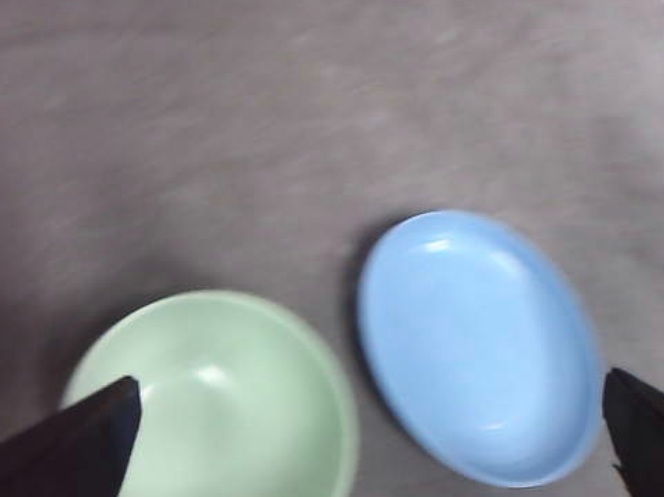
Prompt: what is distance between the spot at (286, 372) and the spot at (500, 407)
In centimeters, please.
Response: 16.9 cm

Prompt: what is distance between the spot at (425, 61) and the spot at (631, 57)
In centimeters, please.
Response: 37.2 cm

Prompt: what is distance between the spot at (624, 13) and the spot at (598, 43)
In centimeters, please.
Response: 13.3 cm

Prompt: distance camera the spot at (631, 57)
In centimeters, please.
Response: 80.4 cm

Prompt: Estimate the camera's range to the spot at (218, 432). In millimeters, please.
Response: 358 mm

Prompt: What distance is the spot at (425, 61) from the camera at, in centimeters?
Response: 60.3 cm

